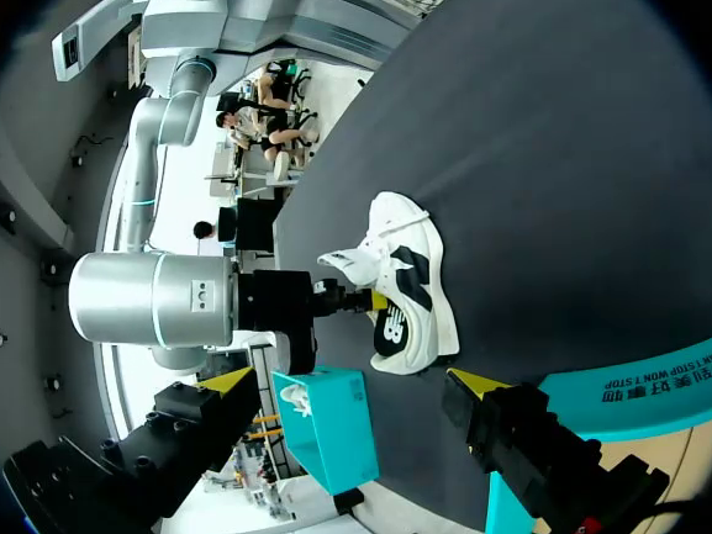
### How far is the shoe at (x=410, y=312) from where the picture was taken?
32.8 cm

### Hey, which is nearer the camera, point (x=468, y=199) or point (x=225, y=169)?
point (x=468, y=199)

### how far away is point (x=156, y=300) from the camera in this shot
18.0 cm

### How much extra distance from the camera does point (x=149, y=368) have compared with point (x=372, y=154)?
174.3 cm

